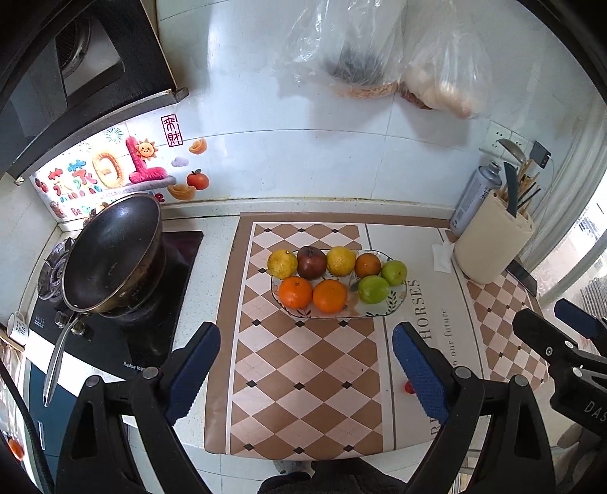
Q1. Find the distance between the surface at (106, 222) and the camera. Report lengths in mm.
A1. 428 millimeters

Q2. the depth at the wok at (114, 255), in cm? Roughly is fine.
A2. 44 centimeters

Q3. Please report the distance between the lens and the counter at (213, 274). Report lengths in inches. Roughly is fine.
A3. 19 inches

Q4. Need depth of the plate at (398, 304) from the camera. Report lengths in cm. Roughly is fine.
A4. 42 centimeters

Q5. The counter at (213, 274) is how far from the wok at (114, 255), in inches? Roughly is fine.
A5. 11 inches

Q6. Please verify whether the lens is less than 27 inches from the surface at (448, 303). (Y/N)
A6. Y

